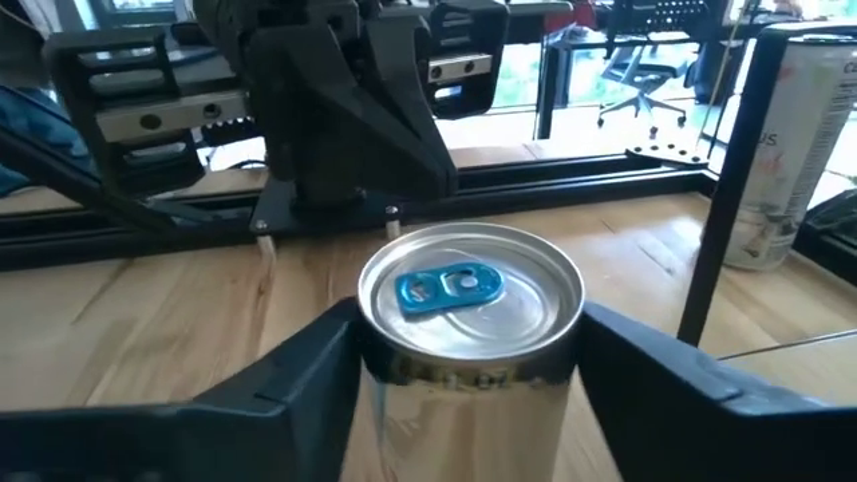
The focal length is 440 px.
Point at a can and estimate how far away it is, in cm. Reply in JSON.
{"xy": [472, 362], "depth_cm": 8.0}
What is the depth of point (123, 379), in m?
0.25
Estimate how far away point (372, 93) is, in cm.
16.3
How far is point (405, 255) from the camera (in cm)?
10.8
